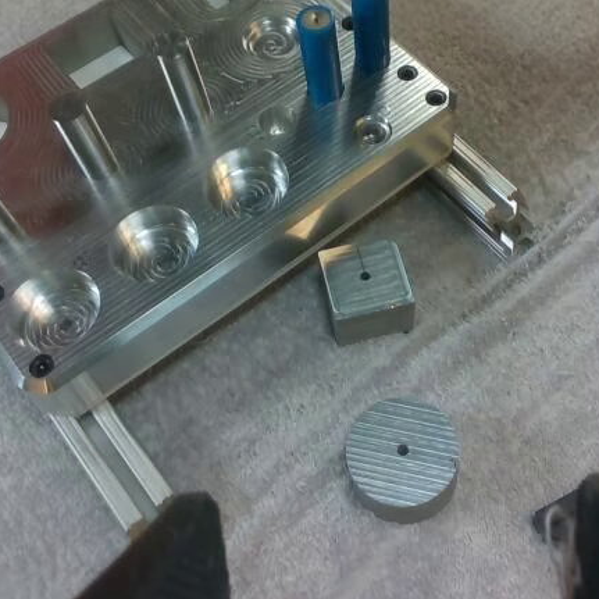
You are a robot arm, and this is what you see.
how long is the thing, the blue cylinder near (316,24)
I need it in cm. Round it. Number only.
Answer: 5
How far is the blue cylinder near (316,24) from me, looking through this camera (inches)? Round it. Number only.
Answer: 15
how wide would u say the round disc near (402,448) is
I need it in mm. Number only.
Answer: 48
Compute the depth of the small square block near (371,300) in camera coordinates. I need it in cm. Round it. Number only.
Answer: 40
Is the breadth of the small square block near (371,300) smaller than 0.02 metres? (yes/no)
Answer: no
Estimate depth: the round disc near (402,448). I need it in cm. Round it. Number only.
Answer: 37
